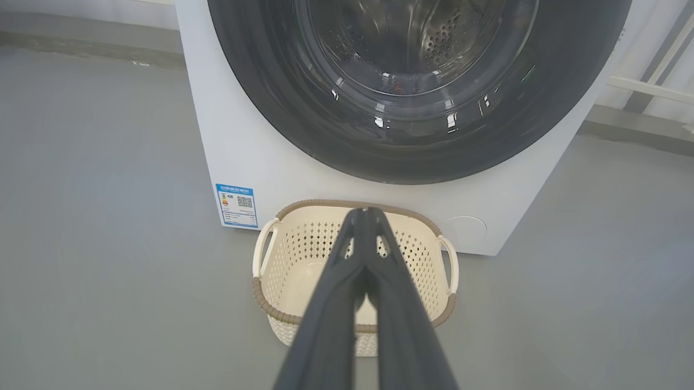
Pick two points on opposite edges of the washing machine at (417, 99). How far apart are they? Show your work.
Real size: about 55.6 cm
Opposite edges: (193, 99), (594, 99)
Apparent size = 594 - 193 = 401 px
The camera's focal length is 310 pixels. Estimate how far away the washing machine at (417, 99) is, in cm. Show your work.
Distance from the camera = focal length * real size / apparent size = 310 * 55.6 / 401 = 43.0 cm
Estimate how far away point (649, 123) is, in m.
1.249
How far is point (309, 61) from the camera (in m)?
0.399
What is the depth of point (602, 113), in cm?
126.5
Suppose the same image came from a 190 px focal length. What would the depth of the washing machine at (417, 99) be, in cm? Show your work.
Distance from the camera = focal length * real size / apparent size = 190 * 55.6 / 401 = 26.3 cm
